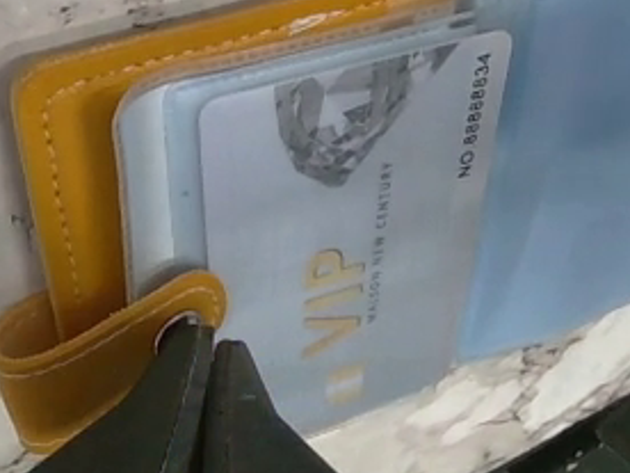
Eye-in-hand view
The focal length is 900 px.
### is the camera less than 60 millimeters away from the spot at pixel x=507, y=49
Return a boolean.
False

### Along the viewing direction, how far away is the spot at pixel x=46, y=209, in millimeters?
125 millimeters

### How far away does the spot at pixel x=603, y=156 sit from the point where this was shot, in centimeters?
18.5 centimeters

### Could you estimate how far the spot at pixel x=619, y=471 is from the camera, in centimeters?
34.3 centimeters

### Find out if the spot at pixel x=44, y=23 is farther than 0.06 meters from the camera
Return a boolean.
True

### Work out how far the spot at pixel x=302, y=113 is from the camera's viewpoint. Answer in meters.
0.136 meters

